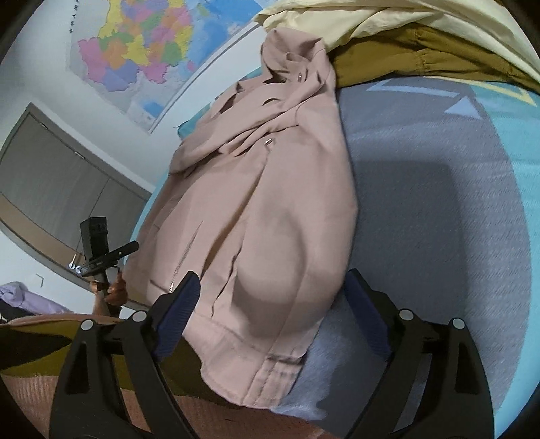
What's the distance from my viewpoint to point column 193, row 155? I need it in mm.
About 356 millimetres
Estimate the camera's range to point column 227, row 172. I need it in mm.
About 256 millimetres
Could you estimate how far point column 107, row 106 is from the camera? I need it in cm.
About 66.4 centimetres
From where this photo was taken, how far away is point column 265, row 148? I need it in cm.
About 23.5 centimetres
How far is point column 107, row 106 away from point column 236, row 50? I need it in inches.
About 30.1 inches
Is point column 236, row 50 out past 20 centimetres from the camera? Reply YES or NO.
YES
